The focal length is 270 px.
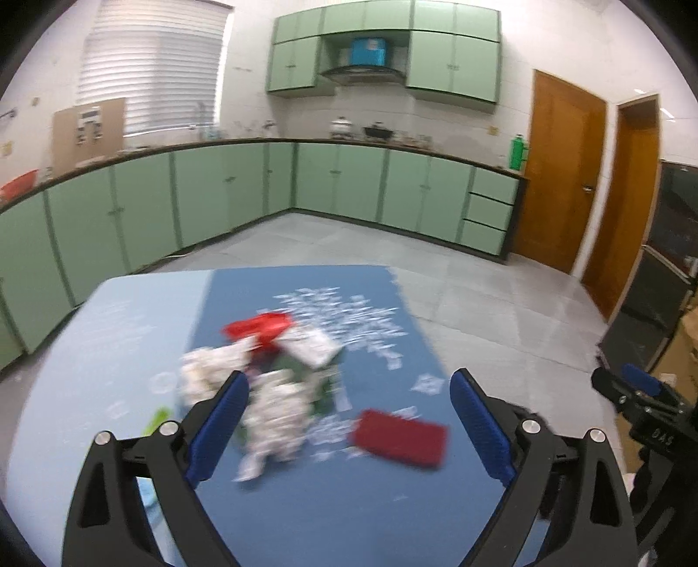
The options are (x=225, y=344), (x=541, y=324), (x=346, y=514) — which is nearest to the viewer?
(x=346, y=514)

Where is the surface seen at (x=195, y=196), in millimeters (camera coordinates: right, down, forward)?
(-1043, -676, 1508)

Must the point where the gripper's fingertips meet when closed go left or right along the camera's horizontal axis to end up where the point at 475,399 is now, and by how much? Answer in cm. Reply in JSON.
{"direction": "right", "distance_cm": 4.4}

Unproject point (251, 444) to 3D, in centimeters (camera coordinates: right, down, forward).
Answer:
(-7.4, 11.2, 17.1)

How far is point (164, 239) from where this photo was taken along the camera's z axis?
1.401 meters

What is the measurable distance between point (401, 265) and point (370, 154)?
106.7cm

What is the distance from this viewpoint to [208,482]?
153mm

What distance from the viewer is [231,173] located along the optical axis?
5.612 ft

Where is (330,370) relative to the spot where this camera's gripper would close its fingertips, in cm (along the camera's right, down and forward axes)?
(-1.7, 3.3, 10.7)

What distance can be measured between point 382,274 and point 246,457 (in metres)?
0.378

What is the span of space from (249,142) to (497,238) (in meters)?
2.127

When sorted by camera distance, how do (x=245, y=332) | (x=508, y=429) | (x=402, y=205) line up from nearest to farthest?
(x=508, y=429) → (x=245, y=332) → (x=402, y=205)

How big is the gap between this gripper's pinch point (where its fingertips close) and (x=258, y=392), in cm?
10.2

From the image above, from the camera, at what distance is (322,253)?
1793 mm

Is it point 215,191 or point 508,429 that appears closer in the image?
point 508,429

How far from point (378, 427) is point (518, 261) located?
250.9cm

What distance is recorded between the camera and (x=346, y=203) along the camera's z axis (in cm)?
235.4

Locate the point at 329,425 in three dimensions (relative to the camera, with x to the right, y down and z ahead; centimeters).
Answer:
(-1.8, 11.6, 22.0)

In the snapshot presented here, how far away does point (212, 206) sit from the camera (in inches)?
65.97

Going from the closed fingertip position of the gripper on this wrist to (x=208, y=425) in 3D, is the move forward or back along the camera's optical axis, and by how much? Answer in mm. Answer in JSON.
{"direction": "back", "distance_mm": 63}

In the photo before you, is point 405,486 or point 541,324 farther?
point 541,324

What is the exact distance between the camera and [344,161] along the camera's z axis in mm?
2166

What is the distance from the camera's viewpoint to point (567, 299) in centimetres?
159.6

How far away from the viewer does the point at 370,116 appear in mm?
2301

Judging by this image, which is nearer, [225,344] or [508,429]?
[508,429]

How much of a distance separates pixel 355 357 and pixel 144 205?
162.4 centimetres

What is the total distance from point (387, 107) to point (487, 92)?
3.504ft
